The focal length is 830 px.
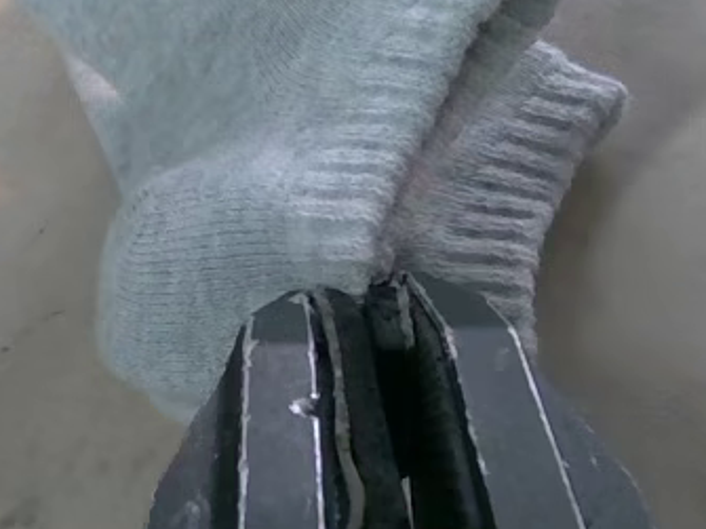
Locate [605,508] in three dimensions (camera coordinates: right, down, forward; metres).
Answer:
(0.019, 0.018, 0.064)

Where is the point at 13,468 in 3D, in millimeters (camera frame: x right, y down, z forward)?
(-61, 37, 145)

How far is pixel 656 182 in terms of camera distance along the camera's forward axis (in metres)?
0.123

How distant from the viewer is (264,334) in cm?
8.0

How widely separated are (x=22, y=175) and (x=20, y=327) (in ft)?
0.125

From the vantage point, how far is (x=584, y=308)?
11.8cm

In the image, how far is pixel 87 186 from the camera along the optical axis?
0.546ft

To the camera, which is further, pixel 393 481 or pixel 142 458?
pixel 142 458

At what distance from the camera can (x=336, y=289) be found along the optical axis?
102 mm

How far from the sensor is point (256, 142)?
0.131 meters

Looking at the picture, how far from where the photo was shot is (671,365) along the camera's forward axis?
11.3 centimetres

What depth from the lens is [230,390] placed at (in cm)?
7.3

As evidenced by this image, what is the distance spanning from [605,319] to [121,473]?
8.0 cm

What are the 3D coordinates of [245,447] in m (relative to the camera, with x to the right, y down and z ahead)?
(-0.009, 0.015, 0.066)

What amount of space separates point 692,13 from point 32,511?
0.449ft

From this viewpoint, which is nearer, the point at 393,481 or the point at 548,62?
the point at 393,481

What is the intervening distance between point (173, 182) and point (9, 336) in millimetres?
52

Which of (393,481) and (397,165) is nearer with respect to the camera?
(393,481)

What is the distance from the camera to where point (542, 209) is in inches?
4.77

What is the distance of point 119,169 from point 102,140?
1.1 centimetres

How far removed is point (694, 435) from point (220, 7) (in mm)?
102
